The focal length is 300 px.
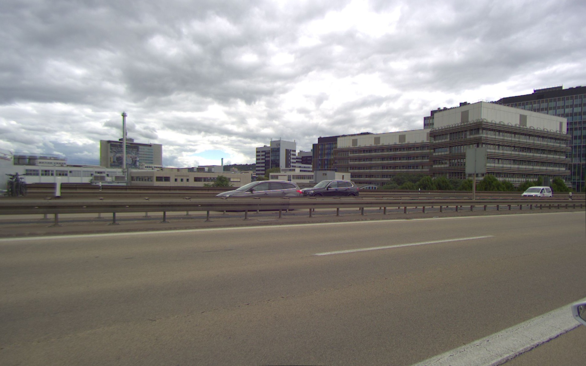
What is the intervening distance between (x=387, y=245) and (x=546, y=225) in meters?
8.53

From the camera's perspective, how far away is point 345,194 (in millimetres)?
14726

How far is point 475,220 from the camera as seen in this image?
1211 centimetres

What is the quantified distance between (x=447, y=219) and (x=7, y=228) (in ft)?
45.5

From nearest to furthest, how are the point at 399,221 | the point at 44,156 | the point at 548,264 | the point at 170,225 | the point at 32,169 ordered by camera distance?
the point at 548,264, the point at 170,225, the point at 399,221, the point at 32,169, the point at 44,156

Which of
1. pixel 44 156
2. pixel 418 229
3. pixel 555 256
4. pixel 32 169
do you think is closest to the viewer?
pixel 555 256

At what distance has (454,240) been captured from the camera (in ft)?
25.4

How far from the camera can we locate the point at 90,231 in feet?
24.3

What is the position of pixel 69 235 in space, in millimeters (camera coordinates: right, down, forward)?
(-5084, 1100, 6775)

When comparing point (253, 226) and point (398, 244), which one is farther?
point (253, 226)

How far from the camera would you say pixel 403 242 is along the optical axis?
7248 mm

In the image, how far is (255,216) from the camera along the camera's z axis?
10468mm

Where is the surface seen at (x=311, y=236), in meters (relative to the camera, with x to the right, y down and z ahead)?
(0.42, 1.26, 7.70)

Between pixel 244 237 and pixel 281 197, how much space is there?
18.5ft

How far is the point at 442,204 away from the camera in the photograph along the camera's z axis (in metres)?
17.0

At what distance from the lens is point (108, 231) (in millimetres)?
7456

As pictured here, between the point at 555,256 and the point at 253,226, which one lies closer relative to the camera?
the point at 555,256

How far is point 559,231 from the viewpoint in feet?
32.5

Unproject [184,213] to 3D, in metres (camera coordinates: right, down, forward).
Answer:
(-3.76, 0.93, 10.23)

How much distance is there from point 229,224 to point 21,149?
10.9 metres

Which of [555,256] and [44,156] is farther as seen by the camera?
[44,156]

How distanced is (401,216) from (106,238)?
10685 millimetres

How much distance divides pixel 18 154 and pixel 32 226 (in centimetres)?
821
